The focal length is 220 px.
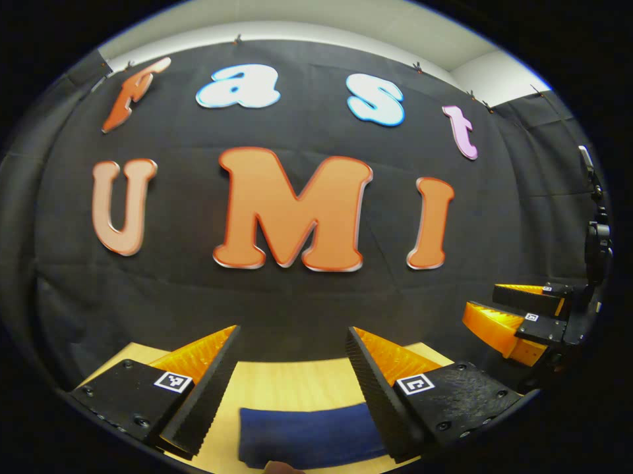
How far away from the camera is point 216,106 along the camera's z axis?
39.6cm

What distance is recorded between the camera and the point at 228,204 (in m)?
0.449

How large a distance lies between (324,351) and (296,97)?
851 mm

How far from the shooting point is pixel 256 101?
421 mm

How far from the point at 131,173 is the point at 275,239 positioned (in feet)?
1.416

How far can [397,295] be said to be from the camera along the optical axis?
22.67 inches

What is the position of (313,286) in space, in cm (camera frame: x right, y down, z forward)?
(-0.6, 14.2, 51.7)

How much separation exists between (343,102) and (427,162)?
12.62 inches

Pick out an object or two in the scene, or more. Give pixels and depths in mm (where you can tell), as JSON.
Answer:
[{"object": "wooden table", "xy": [278, 388], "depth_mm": 410}, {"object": "jeans", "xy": [310, 442]}]

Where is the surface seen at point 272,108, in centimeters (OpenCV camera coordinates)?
(-10.3, -37.9, 44.0)

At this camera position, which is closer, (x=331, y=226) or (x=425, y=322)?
(x=331, y=226)

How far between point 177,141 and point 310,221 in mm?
414

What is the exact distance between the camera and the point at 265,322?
51.7 cm

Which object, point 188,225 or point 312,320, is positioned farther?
point 312,320

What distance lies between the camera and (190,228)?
1.431 feet

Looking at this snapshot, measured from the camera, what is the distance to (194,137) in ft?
1.322

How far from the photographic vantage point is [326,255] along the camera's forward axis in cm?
49.7
